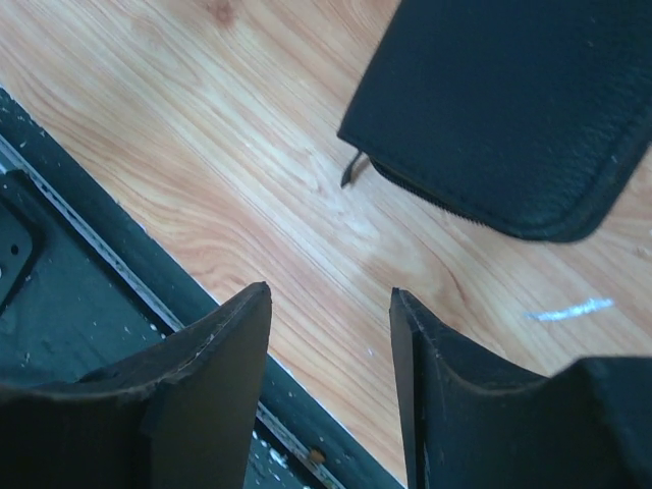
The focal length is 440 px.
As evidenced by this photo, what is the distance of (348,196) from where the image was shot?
0.655ft

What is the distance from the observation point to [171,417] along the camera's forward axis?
0.069 metres

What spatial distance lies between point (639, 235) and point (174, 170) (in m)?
0.213

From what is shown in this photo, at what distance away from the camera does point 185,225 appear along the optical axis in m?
0.231

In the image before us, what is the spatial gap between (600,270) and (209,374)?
0.507 feet

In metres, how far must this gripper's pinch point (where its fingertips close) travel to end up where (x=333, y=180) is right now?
0.070

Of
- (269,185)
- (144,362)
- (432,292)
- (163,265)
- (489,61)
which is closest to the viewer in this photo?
(144,362)

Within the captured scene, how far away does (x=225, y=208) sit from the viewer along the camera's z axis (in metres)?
0.222

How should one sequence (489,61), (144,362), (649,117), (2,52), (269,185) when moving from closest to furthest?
(144,362) < (649,117) < (489,61) < (269,185) < (2,52)

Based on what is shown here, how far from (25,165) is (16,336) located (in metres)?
0.105

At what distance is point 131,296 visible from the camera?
250 mm

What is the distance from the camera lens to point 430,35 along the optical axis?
151 millimetres

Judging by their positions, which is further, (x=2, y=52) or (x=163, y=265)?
(x=2, y=52)

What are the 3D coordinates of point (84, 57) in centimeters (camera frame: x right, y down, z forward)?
(-13.3, -10.3, 24.4)

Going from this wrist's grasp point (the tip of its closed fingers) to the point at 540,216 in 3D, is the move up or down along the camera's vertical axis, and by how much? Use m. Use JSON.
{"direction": "up", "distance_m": 0.025}

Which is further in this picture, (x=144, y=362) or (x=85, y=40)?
(x=85, y=40)

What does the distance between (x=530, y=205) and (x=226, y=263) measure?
0.149 m

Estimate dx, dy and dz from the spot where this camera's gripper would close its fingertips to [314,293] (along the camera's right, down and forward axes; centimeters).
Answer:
(-0.6, 0.6, 6.0)

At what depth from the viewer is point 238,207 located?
0.719 ft

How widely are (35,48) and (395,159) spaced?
0.231 m

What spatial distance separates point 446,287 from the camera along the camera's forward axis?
18.8cm

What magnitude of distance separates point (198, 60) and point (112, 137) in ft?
0.216

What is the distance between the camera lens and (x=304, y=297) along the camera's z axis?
0.692 feet

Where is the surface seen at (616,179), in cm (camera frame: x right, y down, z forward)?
(8.2, -1.8, 11.9)

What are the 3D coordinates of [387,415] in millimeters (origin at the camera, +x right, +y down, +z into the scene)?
(29, 79, 202)

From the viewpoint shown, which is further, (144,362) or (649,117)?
(649,117)

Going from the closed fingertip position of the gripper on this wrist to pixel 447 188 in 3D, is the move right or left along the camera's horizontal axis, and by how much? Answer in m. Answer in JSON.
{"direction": "right", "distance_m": 0.040}
